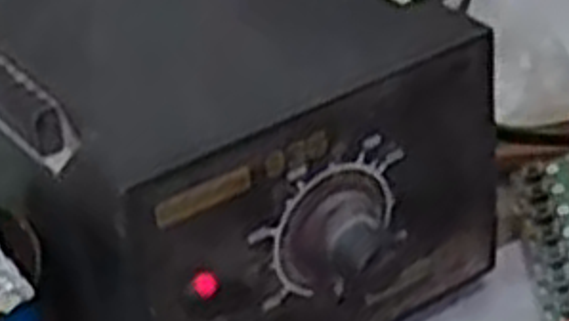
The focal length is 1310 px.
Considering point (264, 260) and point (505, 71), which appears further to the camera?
point (505, 71)

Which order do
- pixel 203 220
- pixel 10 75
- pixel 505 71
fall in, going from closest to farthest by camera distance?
pixel 203 220, pixel 10 75, pixel 505 71

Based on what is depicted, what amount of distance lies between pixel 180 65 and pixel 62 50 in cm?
3.3

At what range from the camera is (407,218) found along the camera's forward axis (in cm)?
35.1

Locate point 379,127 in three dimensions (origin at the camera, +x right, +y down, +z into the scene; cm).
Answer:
(2.4, -0.8, 33.2)

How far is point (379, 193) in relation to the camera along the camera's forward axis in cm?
34.1

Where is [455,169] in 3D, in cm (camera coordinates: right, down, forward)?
(4.7, 0.2, 35.6)

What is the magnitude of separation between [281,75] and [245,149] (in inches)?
1.04

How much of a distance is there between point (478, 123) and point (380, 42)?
0.038m

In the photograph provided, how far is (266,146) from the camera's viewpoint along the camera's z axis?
0.313 metres

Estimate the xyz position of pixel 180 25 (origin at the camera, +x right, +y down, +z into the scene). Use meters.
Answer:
(-0.028, -0.036, 0.352)

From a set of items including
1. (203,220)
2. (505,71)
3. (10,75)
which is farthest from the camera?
(505,71)

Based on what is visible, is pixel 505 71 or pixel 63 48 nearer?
pixel 63 48

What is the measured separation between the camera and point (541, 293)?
0.376 m

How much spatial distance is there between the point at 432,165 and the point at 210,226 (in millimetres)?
69

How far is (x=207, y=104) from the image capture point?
316 millimetres

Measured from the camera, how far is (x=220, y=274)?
12.63 inches

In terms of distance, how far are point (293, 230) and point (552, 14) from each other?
0.164 metres

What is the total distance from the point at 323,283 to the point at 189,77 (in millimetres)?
66

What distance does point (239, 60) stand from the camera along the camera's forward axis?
1.094 ft

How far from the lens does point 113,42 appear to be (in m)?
0.345

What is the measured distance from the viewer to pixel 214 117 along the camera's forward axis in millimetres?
311

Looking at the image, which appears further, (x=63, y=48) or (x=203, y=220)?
(x=63, y=48)
